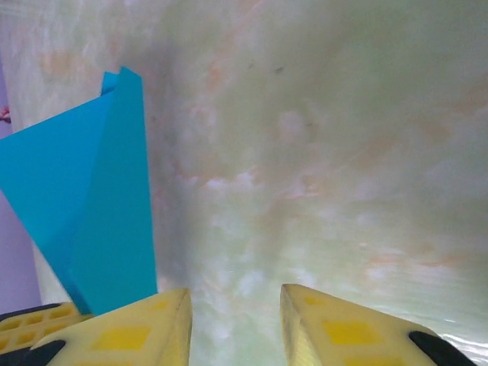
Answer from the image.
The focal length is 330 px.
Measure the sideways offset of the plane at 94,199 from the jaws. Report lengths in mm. It's 65 mm left.
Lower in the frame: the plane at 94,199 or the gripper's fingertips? The gripper's fingertips are lower in the frame.
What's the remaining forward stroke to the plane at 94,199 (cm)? Around 6.3 cm to go.
